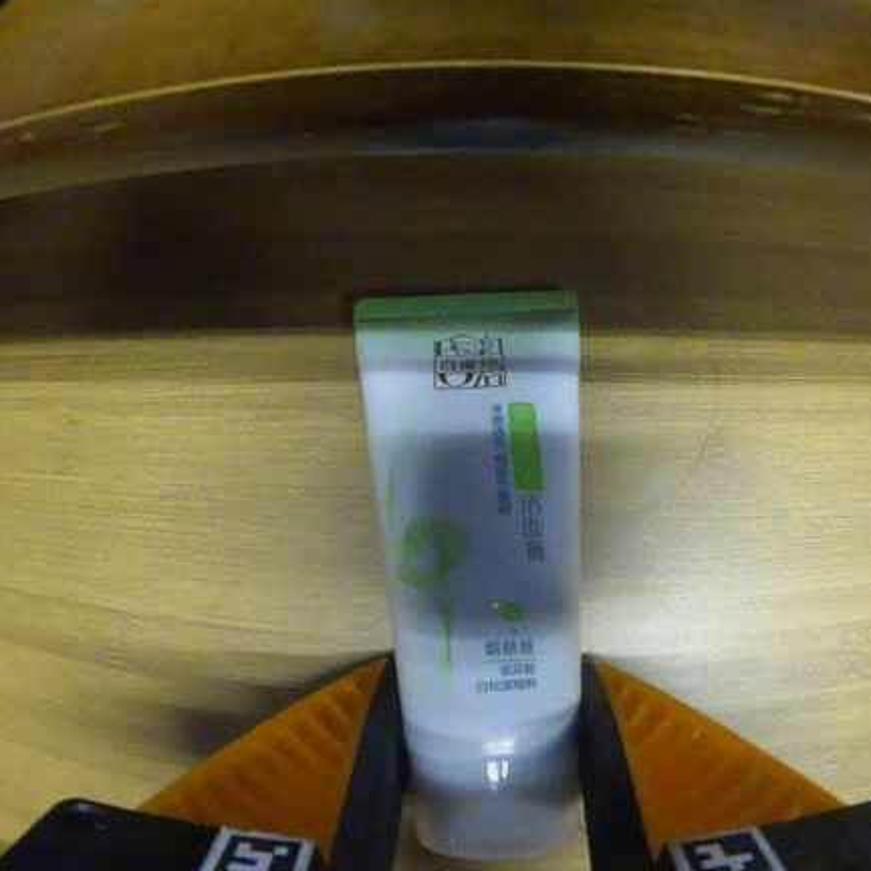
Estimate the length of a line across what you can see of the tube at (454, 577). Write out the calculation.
Actual size: about 3.8 cm
Opposite edges: (387, 580), (579, 572)
Apparent size = sqrt((579 - 387)^2 + (580 - 572)^2) = 192 px
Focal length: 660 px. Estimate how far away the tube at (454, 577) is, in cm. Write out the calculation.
Depth = focal length * actual size / apparent size = 660 * 3.8 / 192 = 13.1 cm
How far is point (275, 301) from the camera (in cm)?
16.6
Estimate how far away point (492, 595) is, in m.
0.124
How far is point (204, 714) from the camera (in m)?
0.144
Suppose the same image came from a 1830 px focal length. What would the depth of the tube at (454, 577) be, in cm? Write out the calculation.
Depth = focal length * actual size / apparent size = 1830 * 3.8 / 192 = 36.2 cm
